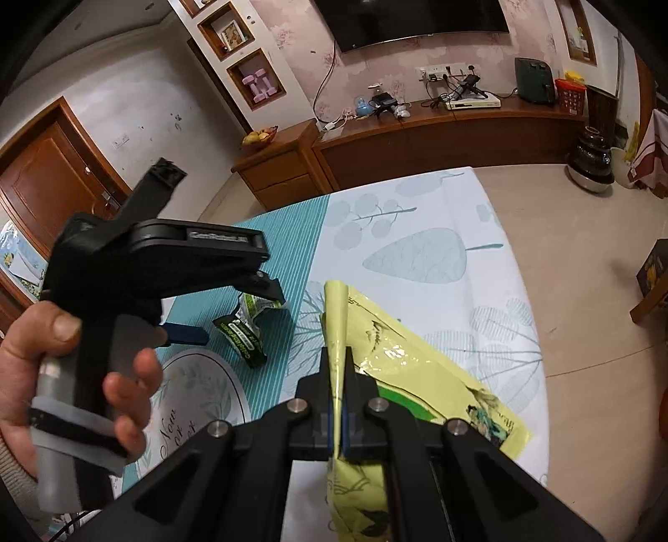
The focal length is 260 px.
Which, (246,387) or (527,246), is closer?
(246,387)

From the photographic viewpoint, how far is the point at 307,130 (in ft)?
4.165

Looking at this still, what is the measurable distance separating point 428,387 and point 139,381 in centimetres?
13.0

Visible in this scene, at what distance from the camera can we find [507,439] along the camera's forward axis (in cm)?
9.1

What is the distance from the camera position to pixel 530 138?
924mm

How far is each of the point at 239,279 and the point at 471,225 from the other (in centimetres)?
18.7

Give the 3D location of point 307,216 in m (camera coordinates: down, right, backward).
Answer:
(-0.084, -0.032, -0.292)

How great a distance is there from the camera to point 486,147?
107.0 centimetres

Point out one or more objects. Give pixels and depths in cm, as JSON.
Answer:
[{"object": "wooden cabinet", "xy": [439, 138], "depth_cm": 110.2}, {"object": "yellow plastic bag", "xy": [418, 367], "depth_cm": 11.4}]

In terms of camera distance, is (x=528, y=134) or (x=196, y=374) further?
(x=528, y=134)

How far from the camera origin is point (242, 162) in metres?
1.307

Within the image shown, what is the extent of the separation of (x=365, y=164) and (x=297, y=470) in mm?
1468

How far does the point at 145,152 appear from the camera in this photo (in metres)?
1.570

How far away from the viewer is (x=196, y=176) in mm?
2164

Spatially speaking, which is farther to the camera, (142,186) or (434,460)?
(142,186)

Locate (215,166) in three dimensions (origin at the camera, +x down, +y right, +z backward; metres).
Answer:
(-1.355, -1.334, -2.397)

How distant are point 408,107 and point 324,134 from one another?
550 mm

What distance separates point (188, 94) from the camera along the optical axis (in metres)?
1.863
